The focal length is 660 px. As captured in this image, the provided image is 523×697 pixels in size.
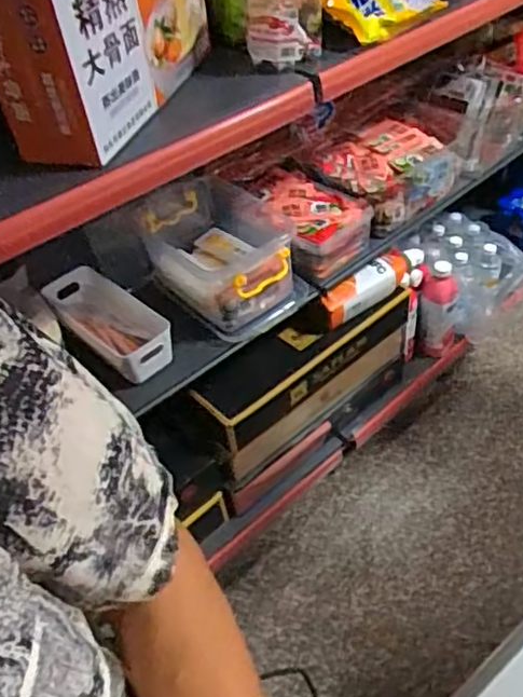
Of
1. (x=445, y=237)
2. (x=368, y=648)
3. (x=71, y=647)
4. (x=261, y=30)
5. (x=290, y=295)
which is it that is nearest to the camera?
(x=71, y=647)

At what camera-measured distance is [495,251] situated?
1560 millimetres

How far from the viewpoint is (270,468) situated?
130.2 cm

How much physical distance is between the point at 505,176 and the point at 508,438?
775 millimetres

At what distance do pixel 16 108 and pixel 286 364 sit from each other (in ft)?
2.25

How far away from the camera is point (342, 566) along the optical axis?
1.40m

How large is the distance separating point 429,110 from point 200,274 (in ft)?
2.06

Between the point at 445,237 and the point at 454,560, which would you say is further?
the point at 445,237

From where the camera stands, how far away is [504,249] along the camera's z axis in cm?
155.4

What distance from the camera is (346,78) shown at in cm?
93.6

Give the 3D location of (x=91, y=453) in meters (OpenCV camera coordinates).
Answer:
(-0.070, 0.044, 0.279)

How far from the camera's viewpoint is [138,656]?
1.190ft

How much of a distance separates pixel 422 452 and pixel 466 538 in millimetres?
227

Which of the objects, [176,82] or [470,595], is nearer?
[176,82]

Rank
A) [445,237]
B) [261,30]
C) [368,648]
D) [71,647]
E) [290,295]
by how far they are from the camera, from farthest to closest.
[445,237] → [368,648] → [290,295] → [261,30] → [71,647]

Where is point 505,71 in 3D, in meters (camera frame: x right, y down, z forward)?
(0.497, -0.563, 1.309)

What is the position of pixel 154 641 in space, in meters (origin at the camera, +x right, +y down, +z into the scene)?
(-0.057, 0.158, 0.363)

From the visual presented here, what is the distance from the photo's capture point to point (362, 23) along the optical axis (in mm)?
912

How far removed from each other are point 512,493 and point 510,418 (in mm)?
217

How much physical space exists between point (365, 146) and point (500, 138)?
1.084 feet

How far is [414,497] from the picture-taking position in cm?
148.7

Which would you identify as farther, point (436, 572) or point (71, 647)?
point (436, 572)

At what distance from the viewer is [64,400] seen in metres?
0.26
